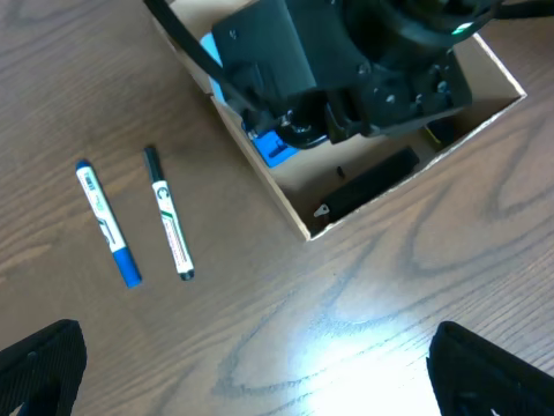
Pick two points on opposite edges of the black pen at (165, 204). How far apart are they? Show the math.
True span ≈ 13.9 cm
Endpoints: (147, 147), (189, 279)
Apparent span = sqrt((189 - 147)^2 + (279 - 147)^2) = 139 px
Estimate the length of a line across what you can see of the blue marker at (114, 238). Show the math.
True span ≈ 14.0 cm
Endpoints: (79, 160), (135, 285)
Apparent span = sqrt((135 - 79)^2 + (285 - 160)^2) = 137 px
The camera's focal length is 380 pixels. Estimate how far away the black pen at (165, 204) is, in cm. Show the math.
Depth = focal length * true span / apparent span = 380 * 13.9 / 139 = 38.0 cm
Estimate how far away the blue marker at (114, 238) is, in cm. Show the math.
Depth = focal length * true span / apparent span = 380 * 14.0 / 137 = 38.8 cm
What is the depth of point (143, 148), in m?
0.394
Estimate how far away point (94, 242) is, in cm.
38.7
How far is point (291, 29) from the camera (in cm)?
17.7
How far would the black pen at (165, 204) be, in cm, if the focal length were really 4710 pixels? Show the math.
Depth = focal length * true span / apparent span = 4710 * 13.9 / 139 = 471.0 cm
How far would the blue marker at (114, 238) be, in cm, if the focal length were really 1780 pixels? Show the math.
Depth = focal length * true span / apparent span = 1780 * 14.0 / 137 = 181.9 cm
